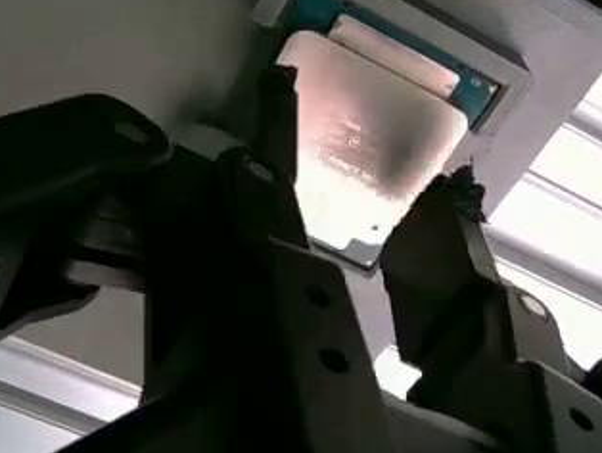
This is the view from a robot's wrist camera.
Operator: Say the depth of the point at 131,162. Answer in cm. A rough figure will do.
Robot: The point at 131,162 lies at roughly 11 cm from the camera.
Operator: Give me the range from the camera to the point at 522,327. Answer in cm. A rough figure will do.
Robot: The estimated depth of the point at 522,327 from the camera is 12 cm.
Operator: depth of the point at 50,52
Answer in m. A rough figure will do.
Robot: In this image, the depth of the point at 50,52 is roughly 0.17 m.
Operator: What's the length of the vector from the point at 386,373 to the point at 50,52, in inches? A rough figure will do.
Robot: The Euclidean distance from the point at 386,373 to the point at 50,52 measures 5 in.
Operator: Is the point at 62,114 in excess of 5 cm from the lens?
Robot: Yep.
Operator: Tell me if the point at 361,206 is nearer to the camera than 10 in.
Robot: Yep.
